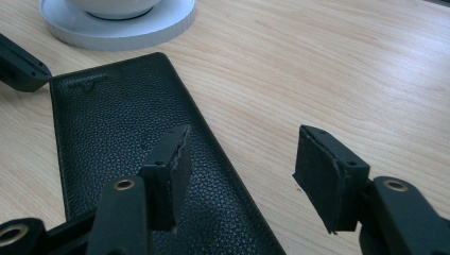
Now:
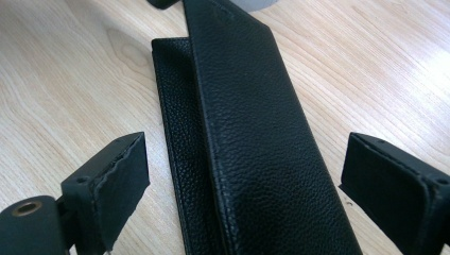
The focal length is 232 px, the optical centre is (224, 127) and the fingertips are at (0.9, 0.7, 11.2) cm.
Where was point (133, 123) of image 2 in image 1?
[36, 161]
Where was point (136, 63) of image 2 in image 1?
[43, 108]
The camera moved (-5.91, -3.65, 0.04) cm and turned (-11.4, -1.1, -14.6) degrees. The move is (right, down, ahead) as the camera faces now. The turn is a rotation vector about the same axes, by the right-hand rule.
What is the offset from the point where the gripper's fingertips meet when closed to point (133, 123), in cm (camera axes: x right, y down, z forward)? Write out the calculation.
Same point in image 1: (36, 161)
Lens distortion: small
Without the rotation = (36, 161) rotated by (11.4, 1.1, 14.6) degrees = (45, 67)
Disparity in x = 45 - 133 = -88 px
Pixels from centre = 45 - 224 = -179 px
Depth = (focal length * move right - pixels from centre * move ahead) / disparity = (232 * (-5.91) - (-179) * 0.04) / (-88) = (-1371.12 - (-7.16)) / (-88) = -1363.96 / (-88) = 15.5 cm
Right of the camera = (x - centre x) * depth / focal length = (133 - 224) * 15.5 / 232 = -6.1 cm
Down from the camera = (y - centre y) * depth / focal length = (123 - 127) * 15.5 / 232 = -0.3 cm
From the fingertips = (right, down, depth) - fingertips = (-6.1, -0.3, 15.5) - (0.9, 0.7, 11.2) = (-7.0, -1.0, 4.3) cm
Between the fingers? no
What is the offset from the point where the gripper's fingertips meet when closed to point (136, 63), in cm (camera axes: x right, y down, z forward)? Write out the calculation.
Same point in image 1: (43, 108)
Lens distortion: small
Without the rotation = (43, 108) rotated by (11.4, 1.1, 14.6) degrees = (57, 14)
Disparity in x = 57 - 136 = -79 px
Pixels from centre = 57 - 224 = -167 px
Depth = (focal length * move right - pixels from centre * move ahead) / disparity = (232 * (-5.91) - (-167) * 0.04) / (-79) = (-1371.12 - (-6.68)) / (-79) = -1364.44 / (-79) = 17.3 cm
Right of the camera = (x - centre x) * depth / focal length = (136 - 224) * 17.3 / 232 = -6.6 cm
Down from the camera = (y - centre y) * depth / focal length = (63 - 127) * 17.3 / 232 = -4.8 cm
From the fingertips = (right, down, depth) - fingertips = (-6.6, -4.8, 17.3) - (0.9, 0.7, 11.2) = (-7.5, -5.5, 6.1) cm
Between the fingers? no
